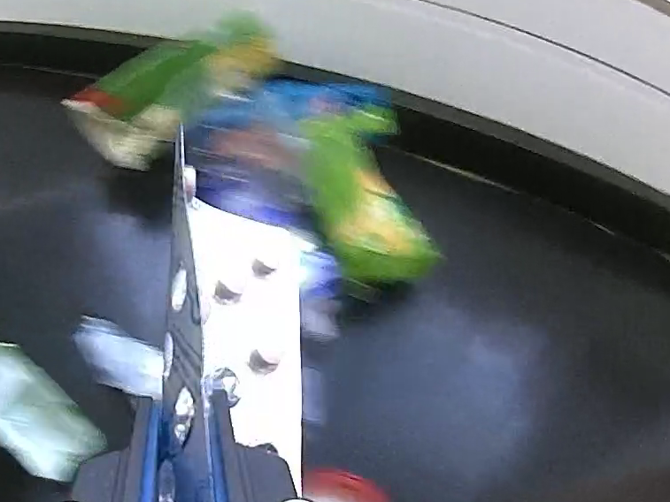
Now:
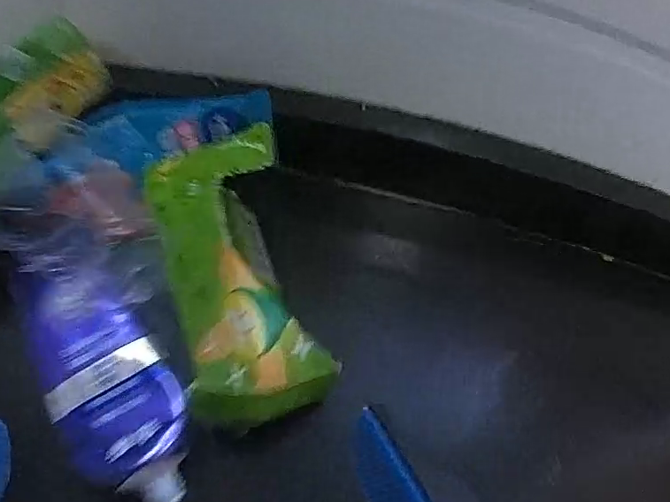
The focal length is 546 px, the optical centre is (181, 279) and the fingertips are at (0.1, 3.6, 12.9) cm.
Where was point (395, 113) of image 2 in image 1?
[473, 115]
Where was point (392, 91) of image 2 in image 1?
[473, 100]
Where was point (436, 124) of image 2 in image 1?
[502, 126]
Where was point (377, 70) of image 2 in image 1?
[464, 84]
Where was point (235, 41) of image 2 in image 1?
[368, 49]
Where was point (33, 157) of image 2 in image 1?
[215, 104]
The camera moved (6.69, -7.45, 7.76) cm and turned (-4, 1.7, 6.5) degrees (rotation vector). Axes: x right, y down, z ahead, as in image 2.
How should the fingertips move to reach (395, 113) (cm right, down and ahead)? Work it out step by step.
In image 1: (473, 115)
Lens distortion: too large to triangulate
Estimated depth ~ 23.1 cm
Right of the camera ~ 9.9 cm
Down from the camera ~ -7.7 cm
From the fingertips = (right, down, depth) - fingertips = (9.9, -7.7, 23.1) - (0.1, 3.6, 12.9) = (9.8, -11.3, 10.2) cm
Between the fingers? no
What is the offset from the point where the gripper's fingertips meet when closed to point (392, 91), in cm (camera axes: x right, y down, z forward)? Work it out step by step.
In image 1: (473, 100)
Lens distortion: too large to triangulate
Estimated depth ~ 22.4 cm
Right of the camera ~ 9.6 cm
Down from the camera ~ -8.6 cm
From the fingertips = (right, down, depth) - fingertips = (9.6, -8.6, 22.4) - (0.1, 3.6, 12.9) = (9.5, -12.2, 9.5) cm
Between the fingers? no
